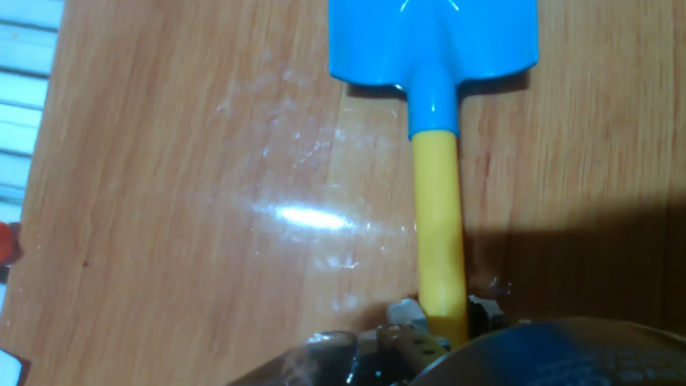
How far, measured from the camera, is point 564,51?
27.1 cm

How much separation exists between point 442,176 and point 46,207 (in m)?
0.220

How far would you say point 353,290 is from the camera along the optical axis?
27.2 centimetres

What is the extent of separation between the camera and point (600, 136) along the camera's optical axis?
26.6cm

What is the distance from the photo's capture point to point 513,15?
233 mm

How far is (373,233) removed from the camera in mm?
273

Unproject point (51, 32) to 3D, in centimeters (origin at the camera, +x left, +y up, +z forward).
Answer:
(16.5, 9.1, 29.6)

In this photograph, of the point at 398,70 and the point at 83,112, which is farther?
the point at 83,112

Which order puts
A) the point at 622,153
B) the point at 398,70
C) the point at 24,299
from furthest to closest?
the point at 24,299 → the point at 622,153 → the point at 398,70

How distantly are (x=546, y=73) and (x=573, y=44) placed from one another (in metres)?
0.020

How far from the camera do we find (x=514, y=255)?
266 millimetres

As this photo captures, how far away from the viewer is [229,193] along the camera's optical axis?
0.280 m

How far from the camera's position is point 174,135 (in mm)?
285

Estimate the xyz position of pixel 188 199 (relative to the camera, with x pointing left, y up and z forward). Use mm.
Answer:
(85, -4, 282)

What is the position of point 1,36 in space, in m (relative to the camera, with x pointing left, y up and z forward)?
(0.196, 0.089, 0.298)

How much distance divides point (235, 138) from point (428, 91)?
0.113m

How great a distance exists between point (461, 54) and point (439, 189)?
68 mm

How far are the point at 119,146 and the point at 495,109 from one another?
8.13 inches

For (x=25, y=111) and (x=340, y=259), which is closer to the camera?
(x=340, y=259)

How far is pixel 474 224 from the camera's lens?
269 mm

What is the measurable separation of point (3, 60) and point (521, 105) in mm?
291

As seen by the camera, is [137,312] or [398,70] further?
[137,312]

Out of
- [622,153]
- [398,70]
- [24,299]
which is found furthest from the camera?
[24,299]
